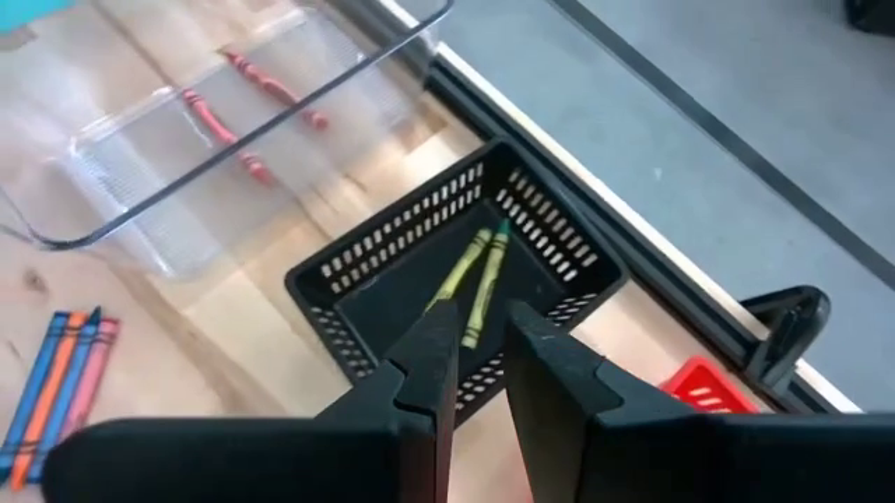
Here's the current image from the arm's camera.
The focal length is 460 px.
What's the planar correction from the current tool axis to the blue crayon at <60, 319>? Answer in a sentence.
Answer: The sideways and vertical offset from the gripper's axis to the blue crayon at <60, 319> is 23.2 cm left and 7.3 cm down.
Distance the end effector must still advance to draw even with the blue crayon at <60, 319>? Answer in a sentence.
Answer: For the fingertips to be even with the blue crayon at <60, 319>, the arm must advance 13.3 cm.
